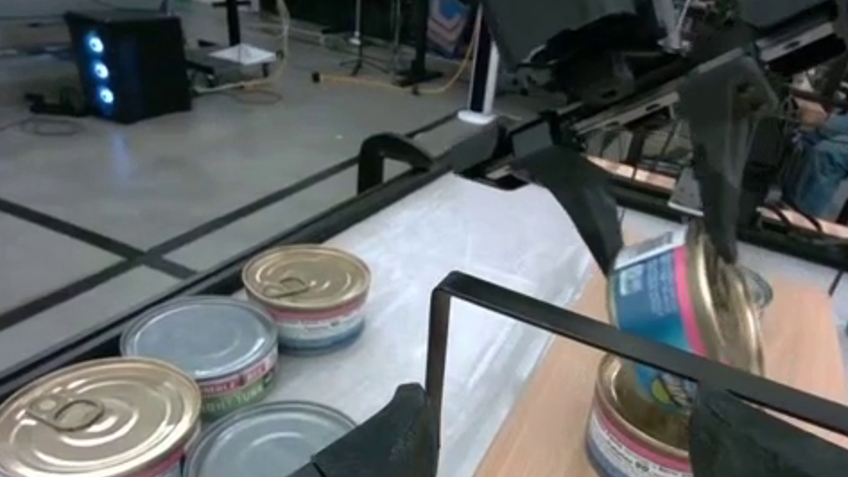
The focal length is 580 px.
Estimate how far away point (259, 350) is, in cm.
36.7
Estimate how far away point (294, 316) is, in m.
0.41
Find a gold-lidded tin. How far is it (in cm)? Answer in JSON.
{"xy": [90, 433], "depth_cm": 27.8}
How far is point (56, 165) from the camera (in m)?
2.87
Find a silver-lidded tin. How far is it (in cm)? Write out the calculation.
Location: (208, 334)
Edge pixels: (160, 306), (267, 390)
Apparent size = √((267 - 160)² + (390 - 306)²) = 136 px
True size ≈ 9.2 cm
Depth = focal length × true size / apparent size = 580 × 9.2 / 136 = 39.2 cm
